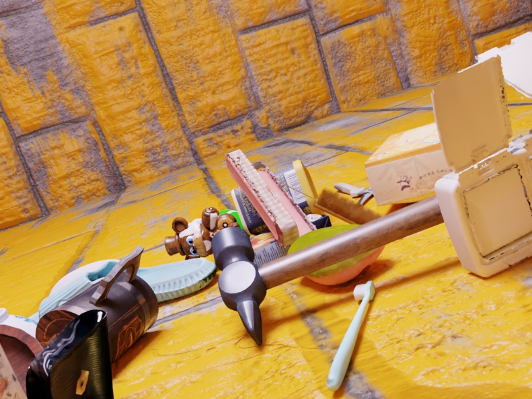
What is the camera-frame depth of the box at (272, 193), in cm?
76.1
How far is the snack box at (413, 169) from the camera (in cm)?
86.8
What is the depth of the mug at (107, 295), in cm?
63.4
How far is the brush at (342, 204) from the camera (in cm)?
78.5
